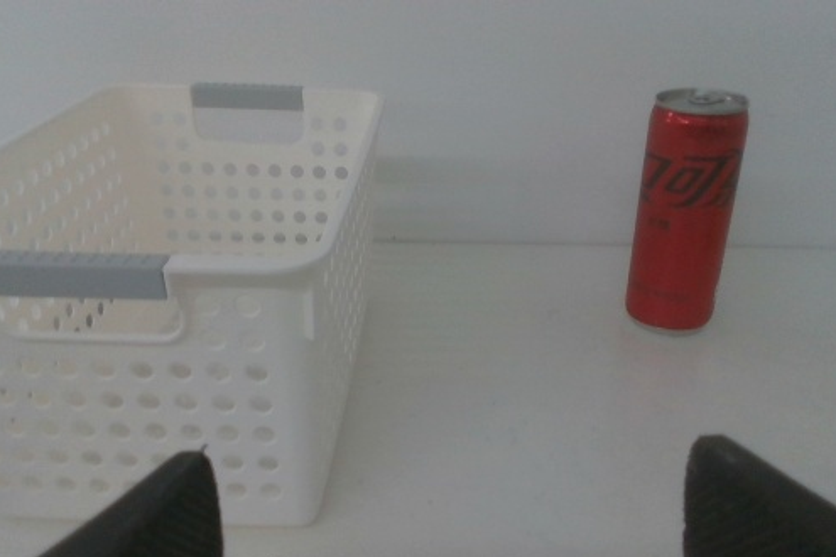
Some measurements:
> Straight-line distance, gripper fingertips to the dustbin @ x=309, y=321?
approximately 17.6 centimetres
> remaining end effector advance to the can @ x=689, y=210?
approximately 34.2 centimetres
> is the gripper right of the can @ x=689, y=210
no
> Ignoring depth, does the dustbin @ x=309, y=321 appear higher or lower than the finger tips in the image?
higher
